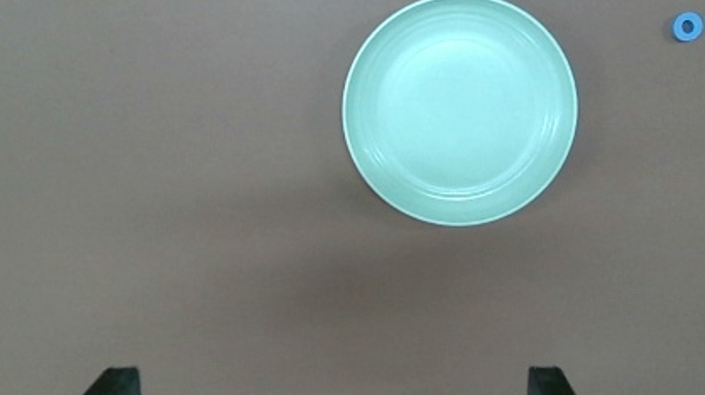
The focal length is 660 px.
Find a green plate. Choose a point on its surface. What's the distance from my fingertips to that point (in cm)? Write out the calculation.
Where the fingertips would meet: at (336, 381), depth ≈ 16.4 cm
Green plate: at (460, 100), depth ≈ 57.0 cm
Forward = object depth − fingertip depth = 57.0 − 16.4 = 40.6 cm
Right of the fingertips ≈ 8.3 cm
Down from the fingertips ≈ -9.1 cm
Total distance = √(forward² + right² + down²) = √(40.6² + 8.3² + (-9.1)²) = 42.4 cm
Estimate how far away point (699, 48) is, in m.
0.569
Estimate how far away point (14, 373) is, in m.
0.616
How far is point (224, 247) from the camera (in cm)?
59.7
